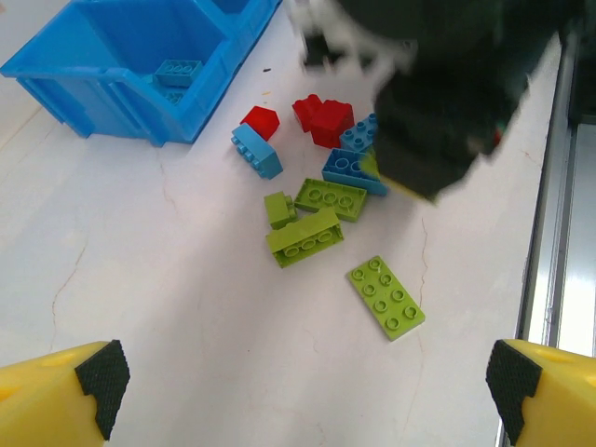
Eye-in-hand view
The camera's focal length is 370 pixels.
During a left-to-right gripper sweep in the camera's view, is the blue toy brick near (258, 150) reached before or after the gripper's present spot?
Answer: Before
Taking leftward in the camera view as positive, is the sideways position of the blue toy brick near (258, 150) minus that of the gripper negative or positive?
Answer: Positive
